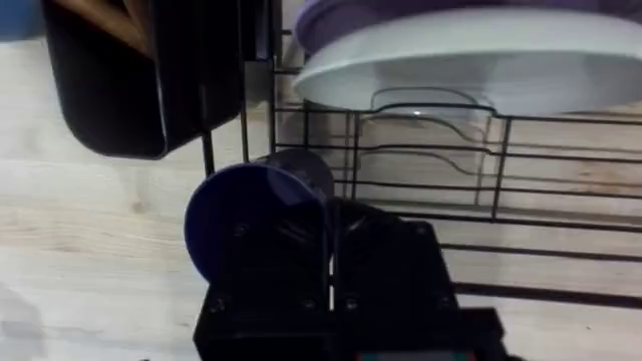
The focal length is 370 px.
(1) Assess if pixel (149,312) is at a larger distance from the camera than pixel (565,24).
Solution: Yes
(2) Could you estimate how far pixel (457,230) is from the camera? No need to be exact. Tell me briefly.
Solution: Depth: 31 cm.
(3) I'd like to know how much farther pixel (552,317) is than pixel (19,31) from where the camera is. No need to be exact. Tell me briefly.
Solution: Close to 5 cm.
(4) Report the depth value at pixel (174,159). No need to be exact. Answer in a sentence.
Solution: It's about 32 cm away.
